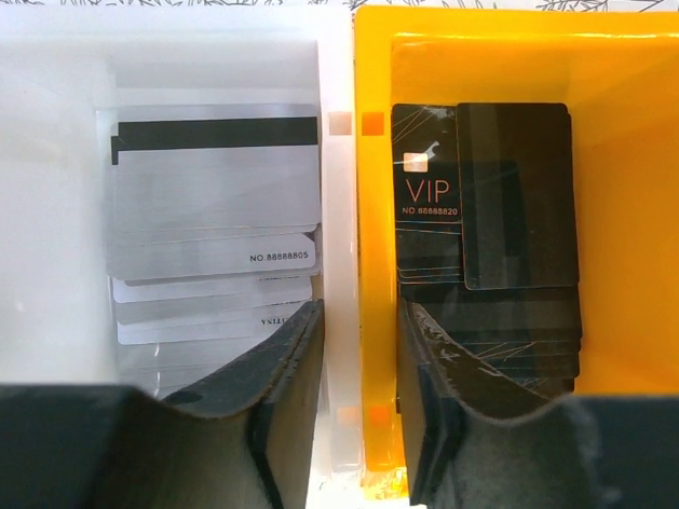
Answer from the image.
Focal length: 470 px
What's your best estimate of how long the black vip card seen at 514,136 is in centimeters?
8.4
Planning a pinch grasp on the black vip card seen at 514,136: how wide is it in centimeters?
5.2
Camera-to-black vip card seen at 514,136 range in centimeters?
21.1
